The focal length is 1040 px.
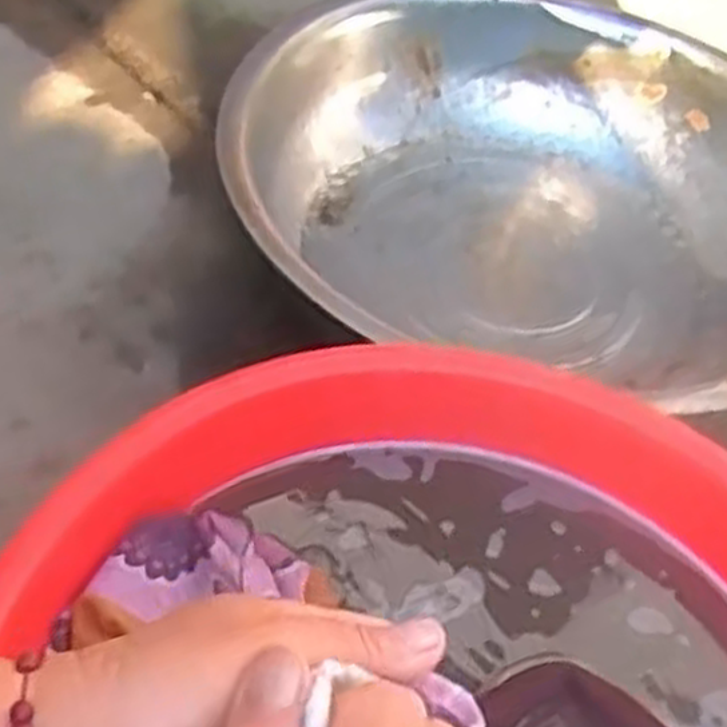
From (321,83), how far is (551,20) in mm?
298

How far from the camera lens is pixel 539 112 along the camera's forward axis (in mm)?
1267

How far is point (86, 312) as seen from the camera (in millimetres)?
1027

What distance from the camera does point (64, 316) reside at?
1032mm

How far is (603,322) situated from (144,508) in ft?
1.911

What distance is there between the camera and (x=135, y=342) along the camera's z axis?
3.353 feet

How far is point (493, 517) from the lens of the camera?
32.13 inches

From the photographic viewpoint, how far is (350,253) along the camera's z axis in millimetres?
1103

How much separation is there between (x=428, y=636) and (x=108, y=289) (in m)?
0.803

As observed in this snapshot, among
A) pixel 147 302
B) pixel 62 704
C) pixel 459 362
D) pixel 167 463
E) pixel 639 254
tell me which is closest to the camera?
pixel 62 704

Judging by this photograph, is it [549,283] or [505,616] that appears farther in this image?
[549,283]

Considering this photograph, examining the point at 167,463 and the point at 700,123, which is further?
the point at 700,123

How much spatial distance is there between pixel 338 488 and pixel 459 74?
0.637 metres

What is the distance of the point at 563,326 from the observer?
44.64 inches

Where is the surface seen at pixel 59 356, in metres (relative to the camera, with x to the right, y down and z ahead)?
(-0.292, -0.008, 0.995)

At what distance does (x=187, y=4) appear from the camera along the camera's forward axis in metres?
1.463

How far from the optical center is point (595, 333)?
3.659 feet

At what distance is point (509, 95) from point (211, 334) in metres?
0.510

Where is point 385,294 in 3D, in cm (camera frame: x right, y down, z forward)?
(2.2, -7.1, 105.7)

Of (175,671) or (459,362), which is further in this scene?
(459,362)

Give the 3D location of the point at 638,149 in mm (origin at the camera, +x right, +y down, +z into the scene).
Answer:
(333, -260, 1244)

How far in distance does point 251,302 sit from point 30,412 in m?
0.232

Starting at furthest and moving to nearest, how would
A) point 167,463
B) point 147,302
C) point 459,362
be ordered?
point 147,302 → point 459,362 → point 167,463
